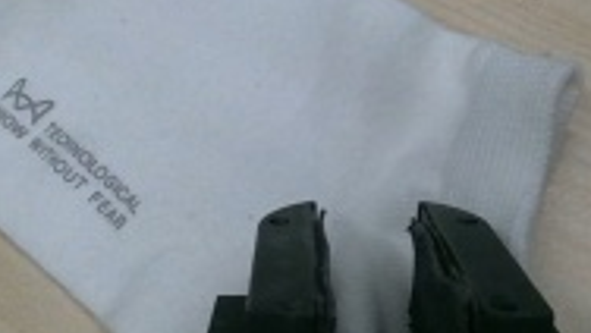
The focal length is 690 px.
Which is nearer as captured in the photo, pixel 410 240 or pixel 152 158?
pixel 410 240

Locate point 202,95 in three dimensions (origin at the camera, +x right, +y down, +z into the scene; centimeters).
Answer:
(-1.8, -1.4, 13.5)

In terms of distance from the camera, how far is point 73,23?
15.0cm

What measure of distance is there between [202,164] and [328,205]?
0.03 meters

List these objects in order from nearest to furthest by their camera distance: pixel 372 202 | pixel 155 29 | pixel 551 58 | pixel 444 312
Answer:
pixel 444 312 < pixel 372 202 < pixel 551 58 < pixel 155 29

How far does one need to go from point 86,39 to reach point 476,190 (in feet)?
0.29

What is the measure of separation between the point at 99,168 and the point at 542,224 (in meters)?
0.08

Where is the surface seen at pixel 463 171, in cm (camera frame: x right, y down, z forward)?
(2.5, 0.1, 10.2)

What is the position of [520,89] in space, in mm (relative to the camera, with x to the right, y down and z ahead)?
(39, -13, 119)

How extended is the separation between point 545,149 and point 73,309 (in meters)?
0.09

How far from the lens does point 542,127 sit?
115 mm

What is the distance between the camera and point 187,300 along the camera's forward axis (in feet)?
0.34

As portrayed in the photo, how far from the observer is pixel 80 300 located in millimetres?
122

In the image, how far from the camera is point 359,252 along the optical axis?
0.313ft

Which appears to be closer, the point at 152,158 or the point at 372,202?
the point at 372,202

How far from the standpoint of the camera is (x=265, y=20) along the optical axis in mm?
140

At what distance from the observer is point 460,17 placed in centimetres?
13.5

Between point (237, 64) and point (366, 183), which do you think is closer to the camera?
point (366, 183)

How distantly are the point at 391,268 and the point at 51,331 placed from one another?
0.07m

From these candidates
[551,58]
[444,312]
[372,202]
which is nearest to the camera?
[444,312]

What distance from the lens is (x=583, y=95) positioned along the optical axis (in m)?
0.12

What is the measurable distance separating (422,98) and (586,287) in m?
0.04

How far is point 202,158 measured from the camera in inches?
5.07
